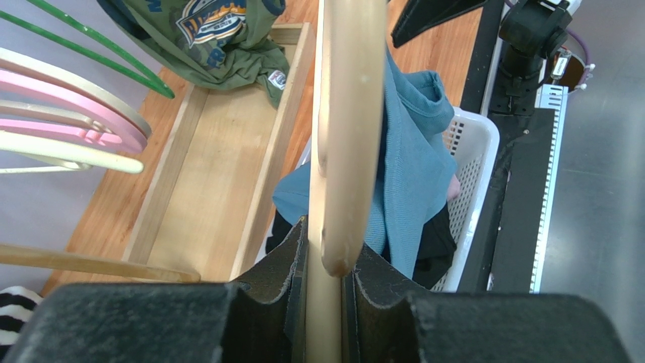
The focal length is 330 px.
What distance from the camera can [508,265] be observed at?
48.8 cm

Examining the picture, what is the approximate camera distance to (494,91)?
0.583m

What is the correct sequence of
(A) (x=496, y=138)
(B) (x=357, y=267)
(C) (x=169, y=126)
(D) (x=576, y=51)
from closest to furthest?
(B) (x=357, y=267), (A) (x=496, y=138), (D) (x=576, y=51), (C) (x=169, y=126)

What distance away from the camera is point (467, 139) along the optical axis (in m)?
0.504

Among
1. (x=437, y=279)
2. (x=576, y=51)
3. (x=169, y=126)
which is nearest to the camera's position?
(x=437, y=279)

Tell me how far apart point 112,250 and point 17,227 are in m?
0.160

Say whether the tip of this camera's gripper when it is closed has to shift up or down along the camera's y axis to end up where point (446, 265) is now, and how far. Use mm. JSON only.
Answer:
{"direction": "down", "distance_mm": 81}

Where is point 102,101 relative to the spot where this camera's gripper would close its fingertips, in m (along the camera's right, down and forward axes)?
(-0.139, -0.070, 0.051)

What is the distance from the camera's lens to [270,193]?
0.592 meters

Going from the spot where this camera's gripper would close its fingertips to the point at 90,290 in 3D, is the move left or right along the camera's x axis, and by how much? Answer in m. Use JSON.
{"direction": "left", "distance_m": 0.024}

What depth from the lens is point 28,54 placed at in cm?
55.8

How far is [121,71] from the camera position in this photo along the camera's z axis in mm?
689

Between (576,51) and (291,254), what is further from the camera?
(576,51)

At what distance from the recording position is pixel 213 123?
704 mm

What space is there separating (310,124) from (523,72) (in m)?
0.390

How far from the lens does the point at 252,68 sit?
2.175 ft

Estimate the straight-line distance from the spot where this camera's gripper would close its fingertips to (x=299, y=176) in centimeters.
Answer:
30.5

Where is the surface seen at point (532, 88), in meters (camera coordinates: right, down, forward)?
(0.358, -0.167, 0.565)

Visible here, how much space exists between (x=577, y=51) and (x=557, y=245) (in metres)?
0.360

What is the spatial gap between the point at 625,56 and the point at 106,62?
97.4cm

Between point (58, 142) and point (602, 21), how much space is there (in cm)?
82.0

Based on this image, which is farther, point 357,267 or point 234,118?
point 234,118

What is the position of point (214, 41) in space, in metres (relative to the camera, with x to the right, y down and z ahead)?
(-0.205, -0.262, 0.594)

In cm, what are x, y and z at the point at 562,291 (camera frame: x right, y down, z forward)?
(33.7, 15.2, 46.3)

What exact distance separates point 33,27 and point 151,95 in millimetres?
249

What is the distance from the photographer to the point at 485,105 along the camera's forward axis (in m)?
0.585

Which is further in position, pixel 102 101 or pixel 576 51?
pixel 576 51
